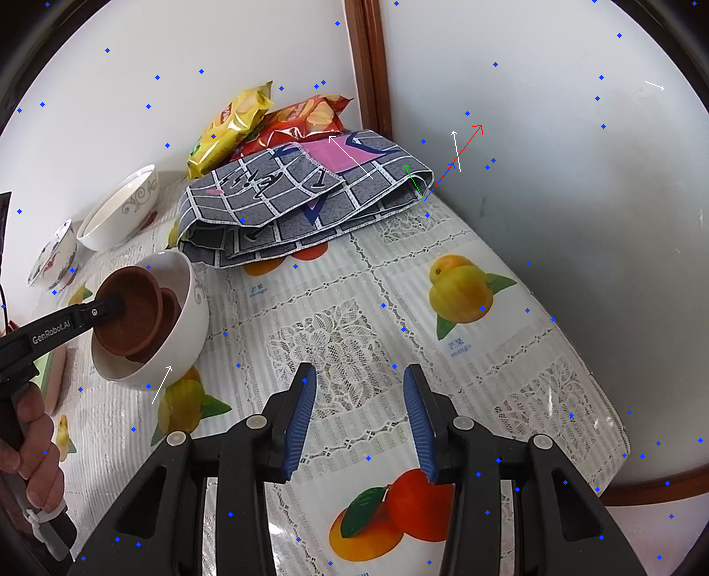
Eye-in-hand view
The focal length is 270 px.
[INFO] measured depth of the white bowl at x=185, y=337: 15.4 centimeters
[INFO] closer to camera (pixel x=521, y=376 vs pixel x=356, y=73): Pixel x=521, y=376
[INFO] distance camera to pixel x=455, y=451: 6.7 centimeters
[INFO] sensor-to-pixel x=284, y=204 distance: 24.9 centimeters
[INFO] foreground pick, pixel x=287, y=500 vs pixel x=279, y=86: Pixel x=287, y=500
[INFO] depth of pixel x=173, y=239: 29.7 centimeters
